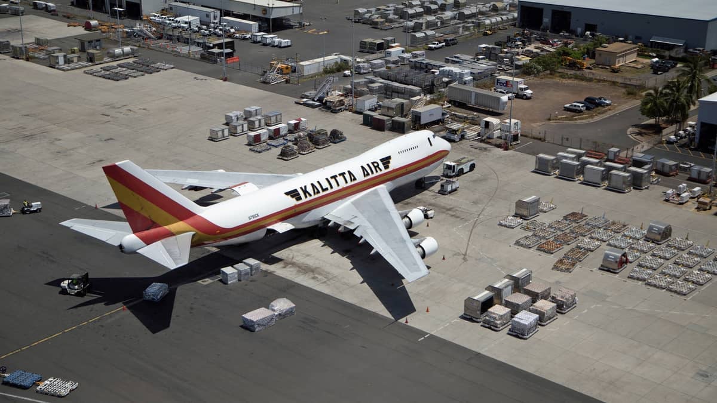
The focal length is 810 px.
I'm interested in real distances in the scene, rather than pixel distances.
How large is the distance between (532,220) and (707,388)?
28.6 m

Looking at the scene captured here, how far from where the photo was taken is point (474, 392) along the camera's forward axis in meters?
53.2

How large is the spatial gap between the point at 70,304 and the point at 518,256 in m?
37.7

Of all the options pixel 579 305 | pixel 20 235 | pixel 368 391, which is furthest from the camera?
pixel 20 235

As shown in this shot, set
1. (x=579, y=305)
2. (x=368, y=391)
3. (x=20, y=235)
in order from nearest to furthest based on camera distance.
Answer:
(x=368, y=391)
(x=579, y=305)
(x=20, y=235)

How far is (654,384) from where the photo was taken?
54.0 metres

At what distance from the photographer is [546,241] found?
74562mm

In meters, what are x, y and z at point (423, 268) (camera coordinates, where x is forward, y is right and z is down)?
(62.41, 4.97, 5.18)

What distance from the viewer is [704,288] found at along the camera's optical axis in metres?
66.9

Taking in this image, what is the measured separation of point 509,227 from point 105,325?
125 ft

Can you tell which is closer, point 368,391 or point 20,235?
point 368,391

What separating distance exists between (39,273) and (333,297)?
24972 millimetres

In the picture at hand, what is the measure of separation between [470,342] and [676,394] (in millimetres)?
14109

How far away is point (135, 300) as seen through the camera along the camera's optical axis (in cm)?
6406

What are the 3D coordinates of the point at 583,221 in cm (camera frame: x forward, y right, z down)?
(7944, 2196, 192)

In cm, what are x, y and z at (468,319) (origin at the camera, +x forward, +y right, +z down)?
(6188, 838, 900)

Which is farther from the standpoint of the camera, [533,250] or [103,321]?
[533,250]

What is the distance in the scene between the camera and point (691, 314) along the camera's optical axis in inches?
2473

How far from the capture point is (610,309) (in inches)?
2491

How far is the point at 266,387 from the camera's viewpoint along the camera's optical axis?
53.3 meters

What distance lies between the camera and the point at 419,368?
5566cm

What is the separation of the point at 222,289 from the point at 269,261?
19.6 feet

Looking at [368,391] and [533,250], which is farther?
[533,250]
